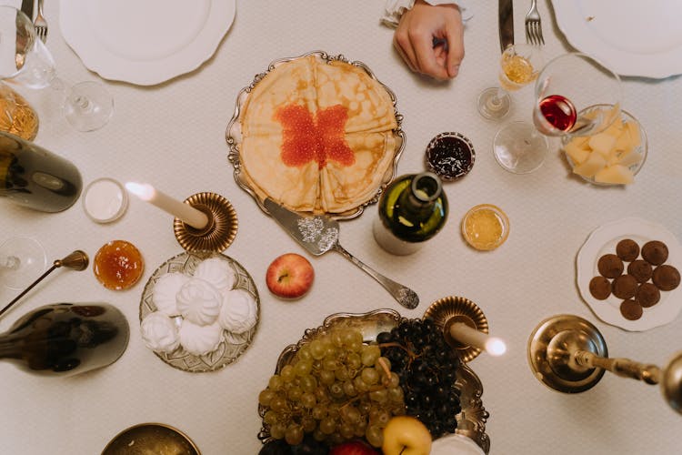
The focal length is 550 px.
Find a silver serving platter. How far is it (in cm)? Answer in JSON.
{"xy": [235, 133], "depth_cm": 86.1}
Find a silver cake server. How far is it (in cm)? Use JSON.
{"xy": [326, 241], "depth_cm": 83.2}
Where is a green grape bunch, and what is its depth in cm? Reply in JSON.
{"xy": [333, 391], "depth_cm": 68.5}
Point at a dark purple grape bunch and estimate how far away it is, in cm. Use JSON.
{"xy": [425, 372], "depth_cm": 70.6}
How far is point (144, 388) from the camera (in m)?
0.823
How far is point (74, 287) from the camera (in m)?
0.839
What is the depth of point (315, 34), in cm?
90.3
